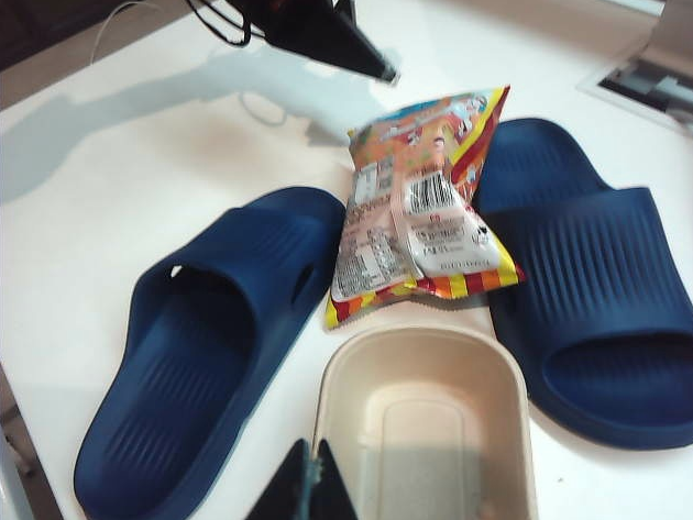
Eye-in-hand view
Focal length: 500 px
Operator: i need the depth for the box @ [427, 436]
Robot: 31.3 centimetres.
Operator: How much extra distance from the camera does pixel [56, 23] have compared with pixel [2, 114]?
Robot: 172.7 centimetres.
Operator: Quick one: depth of pixel [98, 436]?
Robot: 32.0 centimetres.
